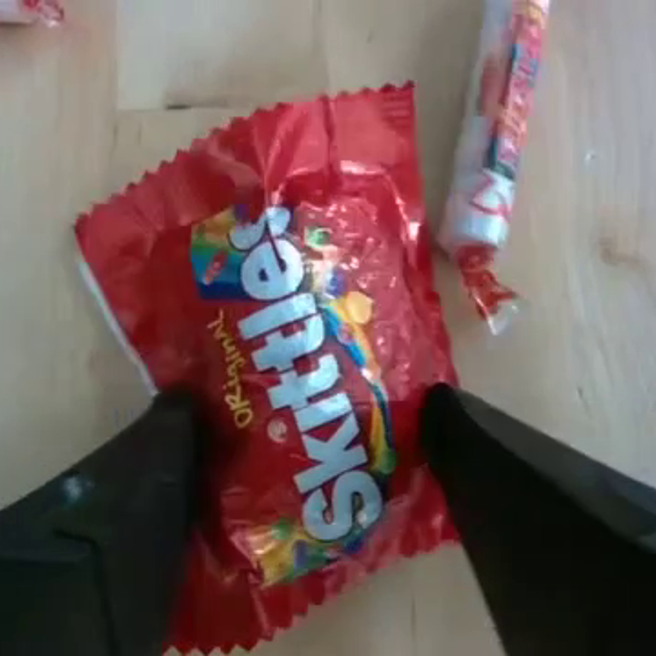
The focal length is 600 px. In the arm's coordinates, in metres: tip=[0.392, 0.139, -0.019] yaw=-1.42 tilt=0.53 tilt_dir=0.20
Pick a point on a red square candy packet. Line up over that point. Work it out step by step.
Red square candy packet: pixel (256, 252)
Spot straight below the gripper: (332, 426)
Offset right in the picture ≈ -0.012 m
Offset up in the picture ≈ 0.025 m
Picture right, in the arm's axes = (cos(yaw), sin(yaw)) = (cos(-1.42), sin(-1.42)) = (0.150, -0.989)
Picture up, in the arm's axes = (-sin(yaw), cos(yaw)) = (0.989, 0.150)
Move = offset right × picture right + offset up × picture up = -0.012 × (0.150, -0.989) + 0.025 × (0.989, 0.150) = (0.023, 0.016) m
New position = tip + move = (0.392, 0.139) + (0.023, 0.016) = (0.415, 0.155) m
Distance to move = √(0.023² + 0.016²) = 0.028 m
Lined up before moving (within 0.02 m)? 0.028 ≥ 0.02, so no
